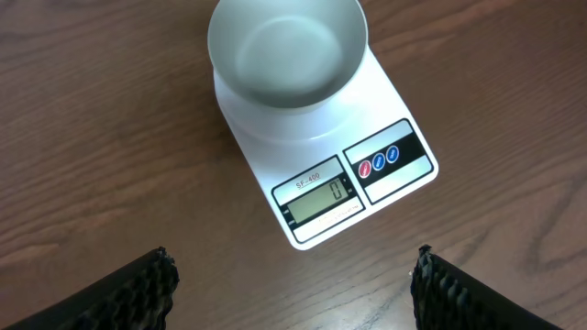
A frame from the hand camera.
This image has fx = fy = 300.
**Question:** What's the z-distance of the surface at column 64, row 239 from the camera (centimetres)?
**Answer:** 27.8 cm.

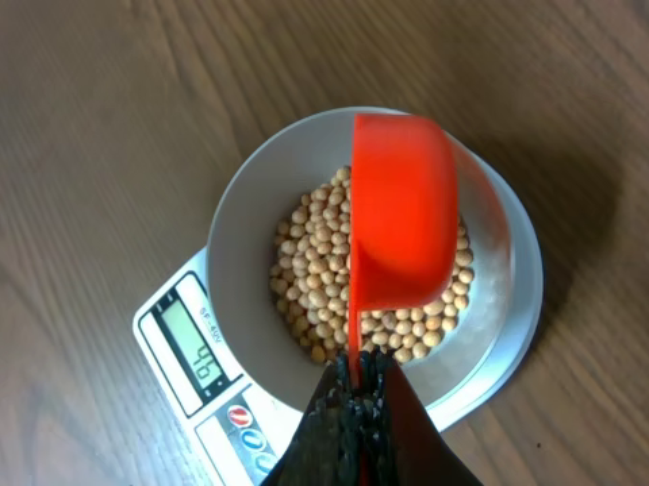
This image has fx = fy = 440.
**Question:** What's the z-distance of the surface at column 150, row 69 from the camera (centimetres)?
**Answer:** 31.5 cm.

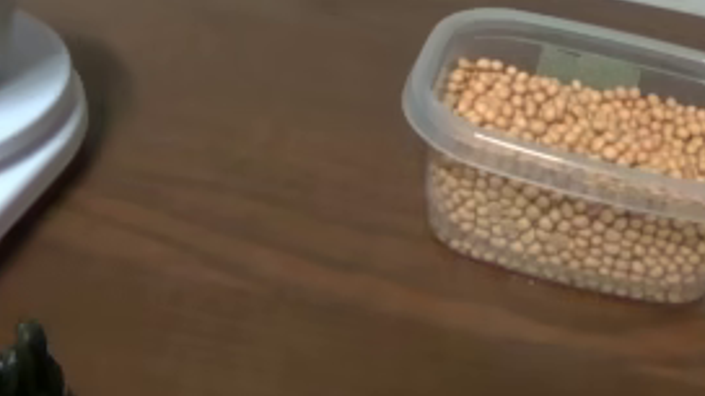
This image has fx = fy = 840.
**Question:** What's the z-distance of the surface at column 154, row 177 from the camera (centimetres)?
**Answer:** 37.9 cm.

